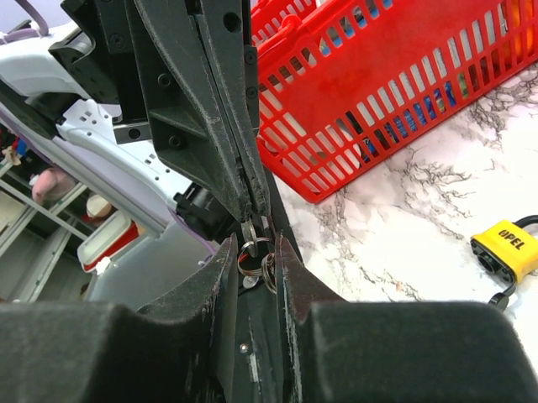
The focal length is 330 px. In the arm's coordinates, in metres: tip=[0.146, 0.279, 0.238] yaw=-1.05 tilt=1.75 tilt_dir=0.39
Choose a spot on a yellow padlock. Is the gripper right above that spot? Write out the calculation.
Yellow padlock: at (505, 249)
Where the gripper would land: (257, 246)
Offset right in the picture ~ 0.113 m
Offset up in the picture ~ 0.087 m
Picture right, in the arm's axes = (cos(yaw), sin(yaw)) = (cos(-1.05), sin(-1.05)) = (0.498, -0.867)
Picture up, in the arm's axes = (-sin(yaw), cos(yaw)) = (0.867, 0.498)
Move = offset right * picture right + offset up * picture up = 0.113 * (0.498, -0.867) + 0.087 * (0.867, 0.498) = (0.132, -0.055) m
Goal = tip + move = (0.146, 0.279) + (0.132, -0.055) = (0.278, 0.224) m
Length of the move = sqrt(0.132**2 + (-0.055)**2) = 0.143 m
Lined up (within 0.02 m)? 0.143 >= 0.02, so no
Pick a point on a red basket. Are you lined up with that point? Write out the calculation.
Red basket: at (361, 75)
Where the gripper would land: (257, 246)
Offset right in the picture ~ 0.088 m
Offset up in the picture ~ 0.293 m
Picture right, in the arm's axes = (cos(yaw), sin(yaw)) = (cos(-1.05), sin(-1.05)) = (0.498, -0.867)
Picture up, in the arm's axes = (-sin(yaw), cos(yaw)) = (0.867, 0.498)
Move = offset right * picture right + offset up * picture up = 0.088 * (0.498, -0.867) + 0.293 * (0.867, 0.498) = (0.298, 0.070) m
Goal = tip + move = (0.146, 0.279) + (0.298, 0.070) = (0.444, 0.349) m
Length of the move = sqrt(0.298**2 + 0.070**2) = 0.306 m
Lined up (within 0.02 m)? 0.306 >= 0.02, so no
